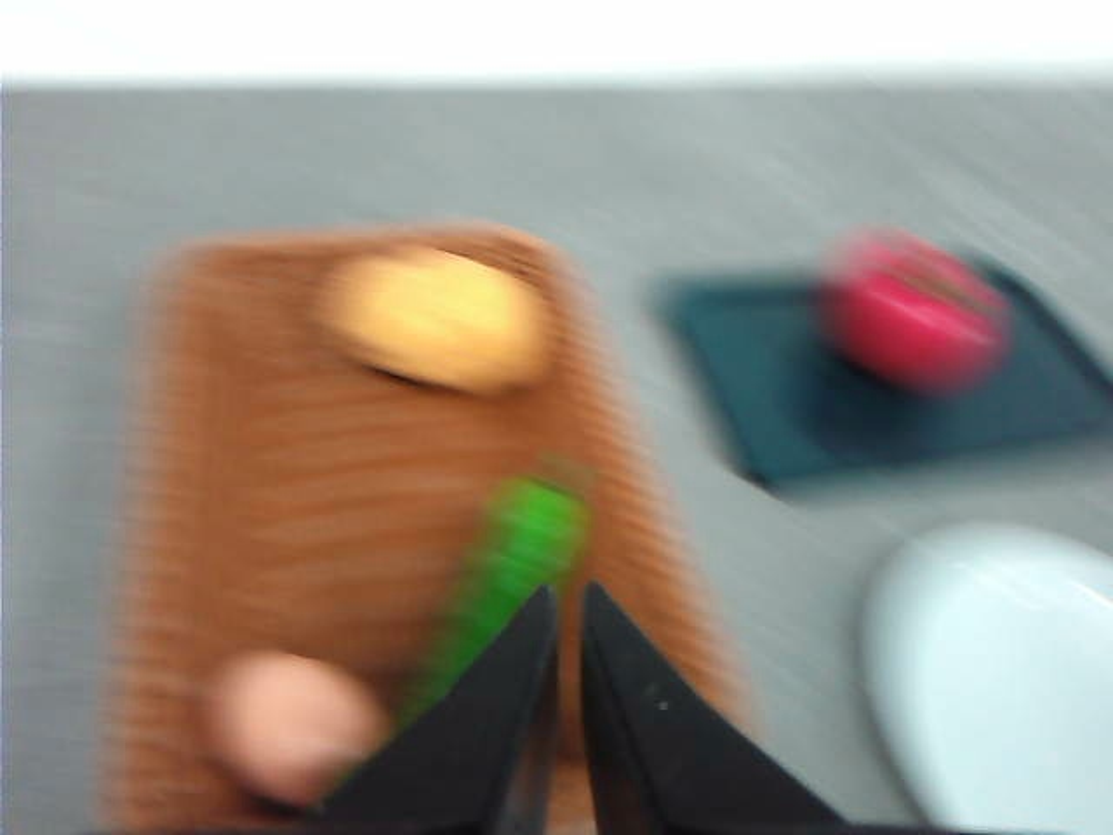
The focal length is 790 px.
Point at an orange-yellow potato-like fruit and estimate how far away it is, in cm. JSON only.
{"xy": [439, 317], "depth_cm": 37.0}
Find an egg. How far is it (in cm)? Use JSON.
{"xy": [291, 721], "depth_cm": 26.3}
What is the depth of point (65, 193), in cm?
51.6
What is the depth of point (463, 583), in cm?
34.2
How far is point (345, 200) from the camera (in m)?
0.544
